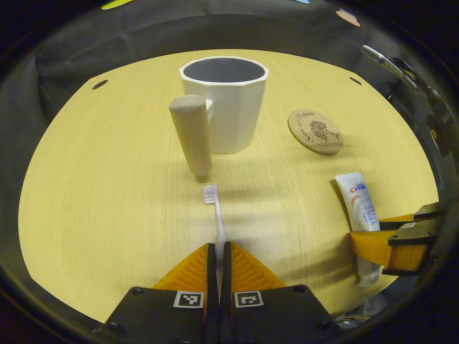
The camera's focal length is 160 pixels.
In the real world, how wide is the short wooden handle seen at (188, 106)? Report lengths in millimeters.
22 mm
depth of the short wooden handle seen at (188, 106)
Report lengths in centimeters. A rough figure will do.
9 cm
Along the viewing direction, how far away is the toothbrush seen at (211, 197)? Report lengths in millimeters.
174 mm
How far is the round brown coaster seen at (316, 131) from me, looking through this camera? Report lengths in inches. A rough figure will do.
8 in
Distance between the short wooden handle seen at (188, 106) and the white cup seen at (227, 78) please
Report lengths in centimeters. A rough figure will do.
12 cm
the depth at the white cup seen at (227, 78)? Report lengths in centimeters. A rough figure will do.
16 cm
